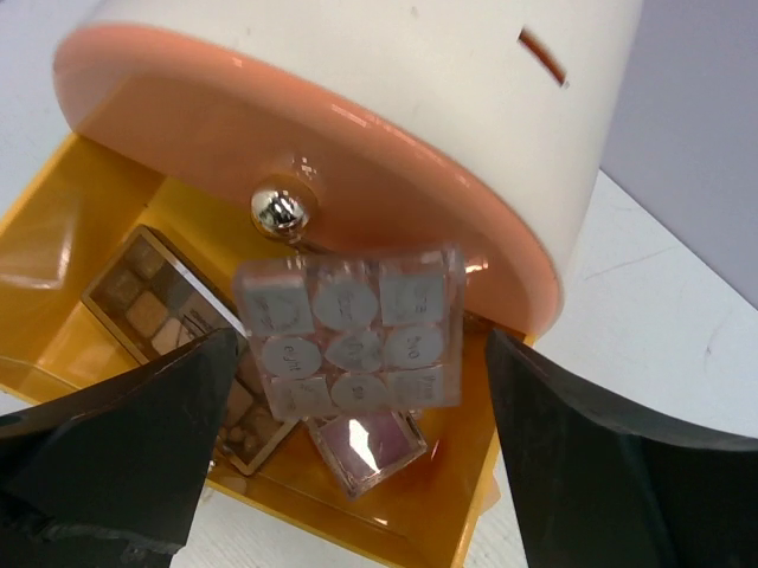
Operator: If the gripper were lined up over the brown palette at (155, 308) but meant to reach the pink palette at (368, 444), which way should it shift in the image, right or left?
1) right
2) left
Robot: 1
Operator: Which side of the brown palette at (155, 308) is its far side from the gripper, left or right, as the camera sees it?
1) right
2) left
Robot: 2
